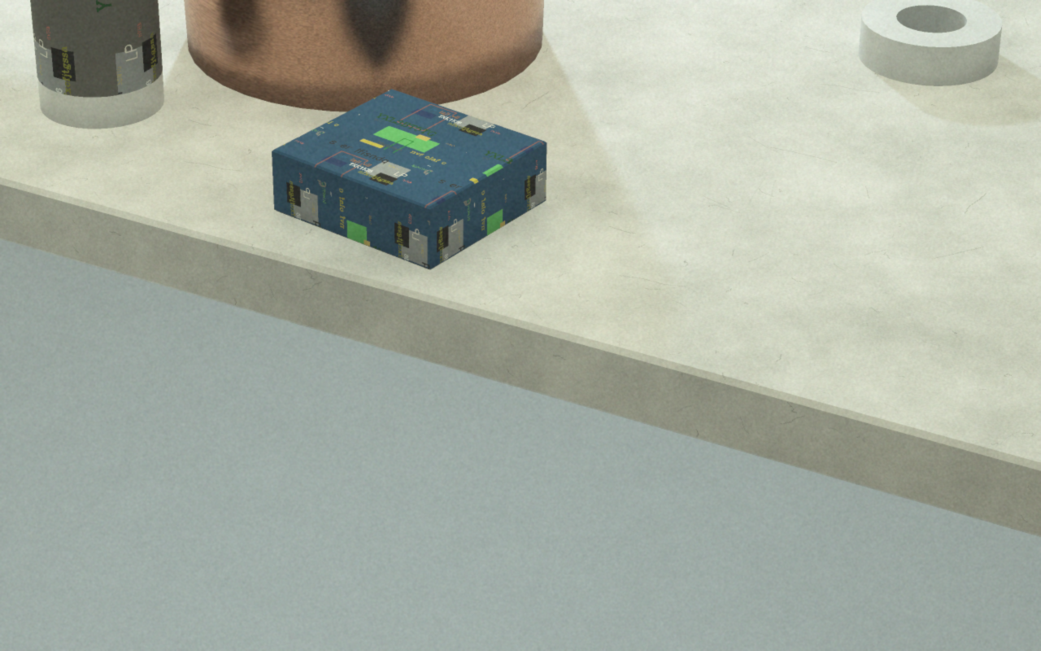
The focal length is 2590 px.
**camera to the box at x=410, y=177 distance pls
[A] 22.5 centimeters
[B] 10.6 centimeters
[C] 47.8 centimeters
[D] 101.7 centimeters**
D

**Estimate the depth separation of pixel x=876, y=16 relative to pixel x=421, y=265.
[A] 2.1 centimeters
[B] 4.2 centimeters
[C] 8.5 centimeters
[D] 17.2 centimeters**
D

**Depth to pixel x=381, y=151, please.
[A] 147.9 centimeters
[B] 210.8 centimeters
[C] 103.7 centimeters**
C

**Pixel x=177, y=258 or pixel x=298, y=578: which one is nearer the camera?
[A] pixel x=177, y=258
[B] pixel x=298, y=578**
A

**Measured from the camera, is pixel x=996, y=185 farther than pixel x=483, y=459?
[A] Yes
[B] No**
B

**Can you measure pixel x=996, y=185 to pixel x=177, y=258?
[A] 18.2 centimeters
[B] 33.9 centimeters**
B

